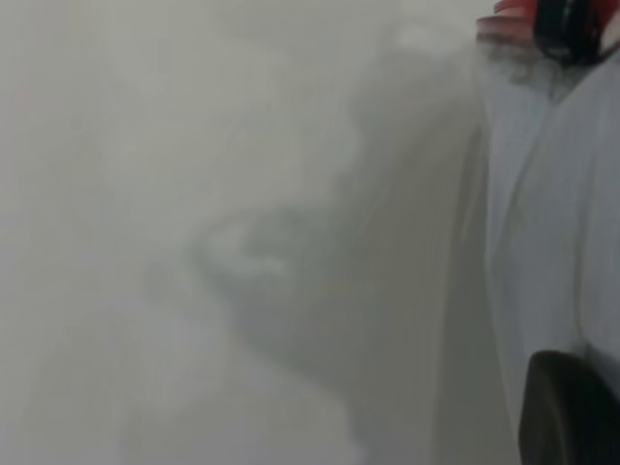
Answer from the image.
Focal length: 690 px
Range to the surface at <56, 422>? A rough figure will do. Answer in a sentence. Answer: The camera is separated from the surface at <56, 422> by 27 cm.
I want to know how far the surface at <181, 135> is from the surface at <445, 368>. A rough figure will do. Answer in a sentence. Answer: In the real scene, the surface at <181, 135> and the surface at <445, 368> are separated by 19 cm, point to point.
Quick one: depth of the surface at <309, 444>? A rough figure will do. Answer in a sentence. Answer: The surface at <309, 444> sits 26 cm from the camera.
